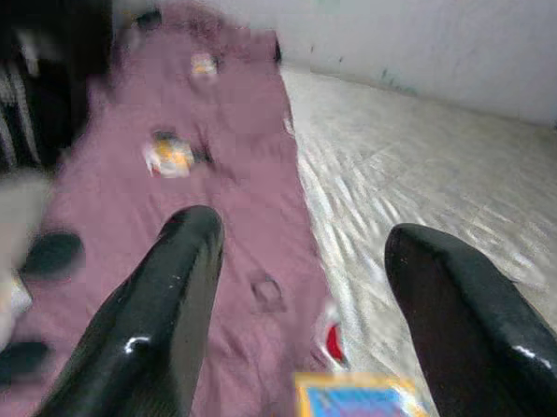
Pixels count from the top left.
The point at (328, 410) sits 42 cm from the camera.
The point at (490, 264) sits 7 cm from the camera.
Looking through the camera, the point at (40, 45) is about 94 cm away.
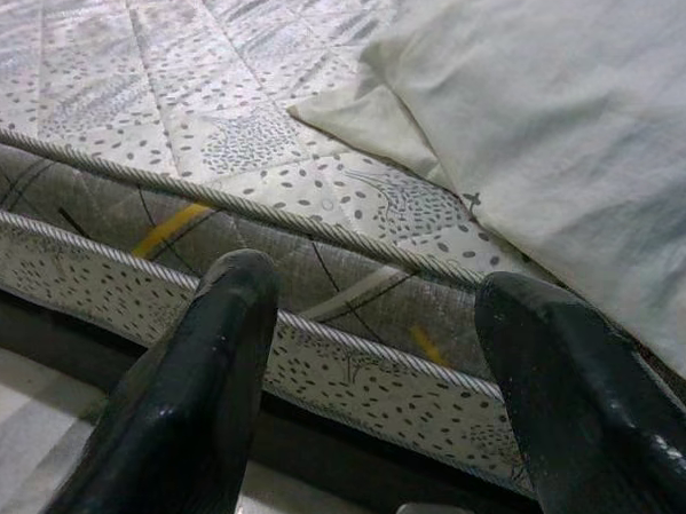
The point at (534, 113) sits 28 cm from the camera.
The point at (112, 267) sits 39 cm from the camera.
Looking through the camera, the point at (81, 5) is about 61 cm away.
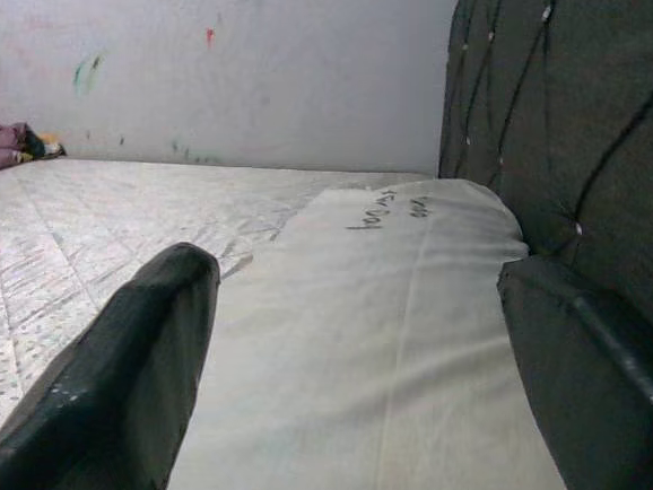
The point at (652, 193) sits 29 cm from the camera.
The point at (191, 362) sits 8 cm from the camera.
Looking through the camera, the point at (601, 194) is about 36 cm away.
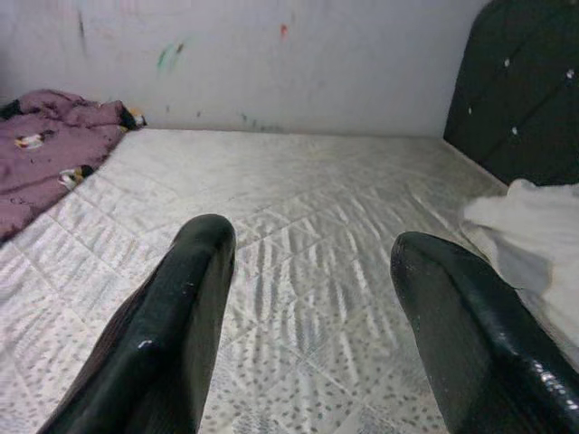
The point at (439, 305) sits 8 cm from the camera.
The point at (223, 390) sits 50 cm from the camera.
Looking through the camera, the point at (335, 310) is about 64 cm away.
